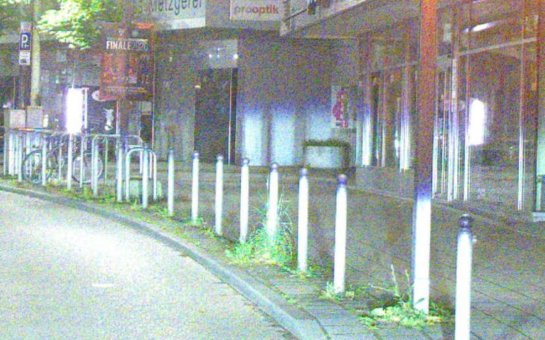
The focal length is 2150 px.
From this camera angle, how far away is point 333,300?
16.1 metres

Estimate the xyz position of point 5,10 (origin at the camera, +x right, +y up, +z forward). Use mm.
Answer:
(-6644, 3956, 53333)

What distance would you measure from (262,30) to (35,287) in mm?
33346

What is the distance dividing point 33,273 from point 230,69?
32399 millimetres

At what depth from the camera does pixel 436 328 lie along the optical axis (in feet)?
46.6

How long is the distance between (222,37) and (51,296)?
1411 inches

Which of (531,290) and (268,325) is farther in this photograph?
(531,290)

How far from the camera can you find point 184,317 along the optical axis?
15.7 meters

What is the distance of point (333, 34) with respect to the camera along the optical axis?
42572mm

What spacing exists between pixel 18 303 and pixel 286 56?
35.0 metres

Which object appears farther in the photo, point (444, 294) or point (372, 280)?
point (372, 280)

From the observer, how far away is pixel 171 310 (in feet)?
53.6

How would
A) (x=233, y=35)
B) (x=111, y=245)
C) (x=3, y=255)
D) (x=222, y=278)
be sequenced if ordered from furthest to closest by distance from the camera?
1. (x=233, y=35)
2. (x=111, y=245)
3. (x=3, y=255)
4. (x=222, y=278)

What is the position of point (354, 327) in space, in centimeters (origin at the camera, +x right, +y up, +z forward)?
(54, -103, 1425)

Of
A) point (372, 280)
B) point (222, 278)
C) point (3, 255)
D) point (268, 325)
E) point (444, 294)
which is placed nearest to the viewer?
point (268, 325)

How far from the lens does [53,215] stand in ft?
98.0

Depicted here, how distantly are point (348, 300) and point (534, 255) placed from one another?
228 inches

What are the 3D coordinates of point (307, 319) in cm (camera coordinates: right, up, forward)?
(24, -101, 1471)

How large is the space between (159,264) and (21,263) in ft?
4.57

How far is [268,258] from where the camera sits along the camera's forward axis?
20.2 metres

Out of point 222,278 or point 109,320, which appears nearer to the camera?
point 109,320

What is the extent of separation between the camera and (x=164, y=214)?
28.2 metres

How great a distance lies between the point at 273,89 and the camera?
5144cm
